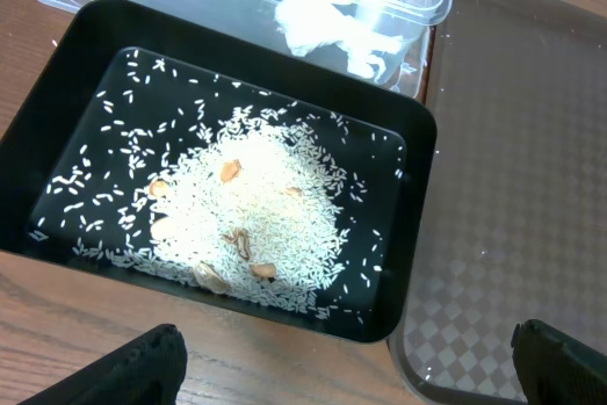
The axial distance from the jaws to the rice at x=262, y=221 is 18.1cm.
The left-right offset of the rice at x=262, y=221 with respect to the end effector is 6.3cm left.
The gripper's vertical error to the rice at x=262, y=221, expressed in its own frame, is 6.1cm down.
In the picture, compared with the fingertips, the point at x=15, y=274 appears higher.
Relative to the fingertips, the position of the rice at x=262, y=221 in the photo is higher.
